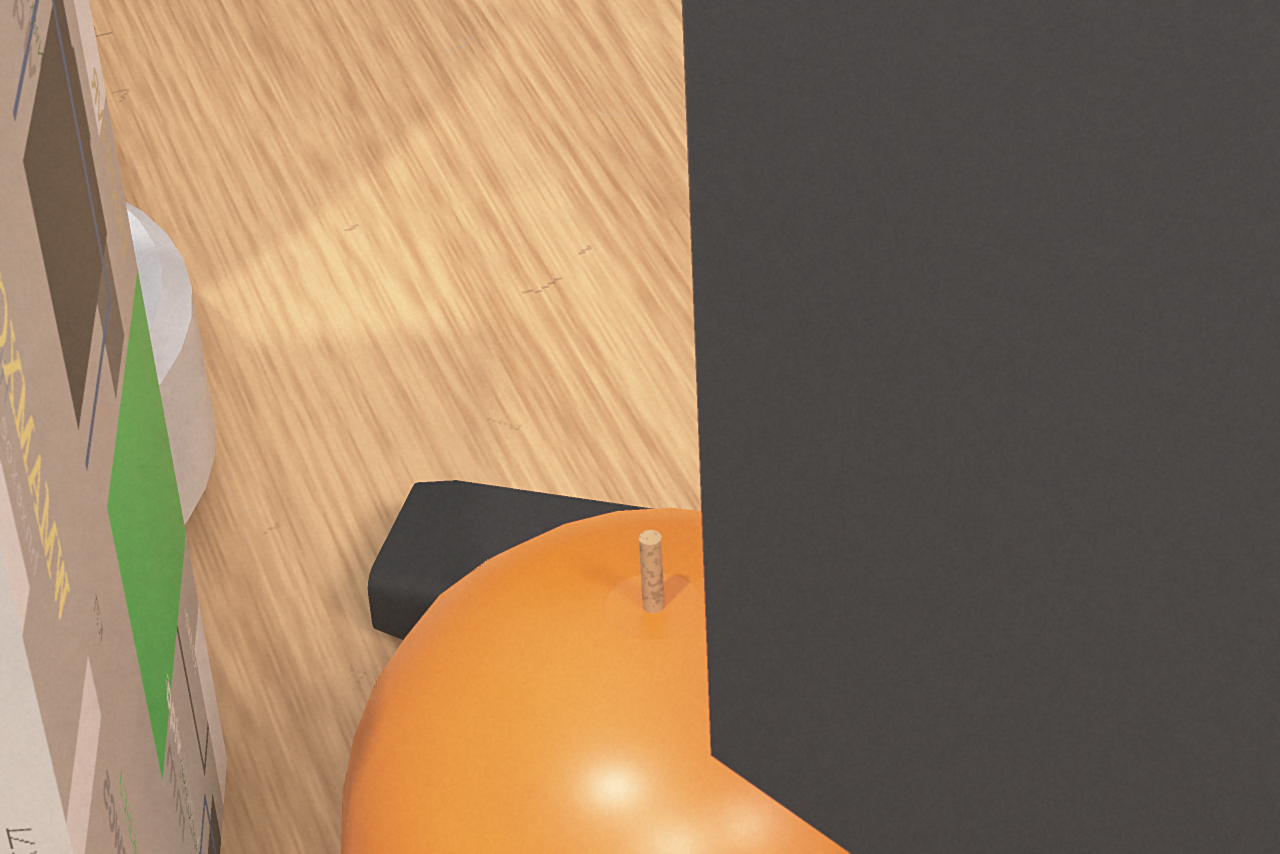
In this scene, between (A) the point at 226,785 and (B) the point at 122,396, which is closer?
(B) the point at 122,396

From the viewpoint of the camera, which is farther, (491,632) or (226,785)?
(226,785)

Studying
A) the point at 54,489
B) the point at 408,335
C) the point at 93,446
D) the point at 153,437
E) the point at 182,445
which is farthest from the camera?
the point at 408,335

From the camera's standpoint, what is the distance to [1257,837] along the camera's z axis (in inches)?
8.72

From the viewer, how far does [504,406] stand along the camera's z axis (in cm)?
47.9

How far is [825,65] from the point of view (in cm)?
21.6

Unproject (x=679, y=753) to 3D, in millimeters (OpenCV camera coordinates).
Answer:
(4, 35, 322)

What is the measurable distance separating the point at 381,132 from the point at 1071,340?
13.59 inches

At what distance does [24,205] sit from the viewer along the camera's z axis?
292mm

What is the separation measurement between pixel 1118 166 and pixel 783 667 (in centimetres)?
7.4

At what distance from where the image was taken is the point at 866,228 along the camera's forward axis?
22.2 cm

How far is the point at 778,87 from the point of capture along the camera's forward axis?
0.728ft

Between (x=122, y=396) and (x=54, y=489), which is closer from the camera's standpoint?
(x=54, y=489)

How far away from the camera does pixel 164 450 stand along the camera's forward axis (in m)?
0.38

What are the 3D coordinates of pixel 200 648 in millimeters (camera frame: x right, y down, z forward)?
(-59, 30, 398)

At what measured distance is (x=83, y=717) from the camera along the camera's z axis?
0.31m

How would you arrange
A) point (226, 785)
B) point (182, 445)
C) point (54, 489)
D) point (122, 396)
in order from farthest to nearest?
point (182, 445) → point (226, 785) → point (122, 396) → point (54, 489)

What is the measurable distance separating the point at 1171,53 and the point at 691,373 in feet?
0.97

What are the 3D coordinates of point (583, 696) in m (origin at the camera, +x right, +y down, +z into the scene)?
(-0.006, 0.030, 0.326)

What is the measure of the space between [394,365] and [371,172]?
0.189 ft

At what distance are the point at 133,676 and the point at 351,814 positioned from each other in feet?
0.10

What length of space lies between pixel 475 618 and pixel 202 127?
22.8cm

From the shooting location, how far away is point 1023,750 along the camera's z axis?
23.8 cm
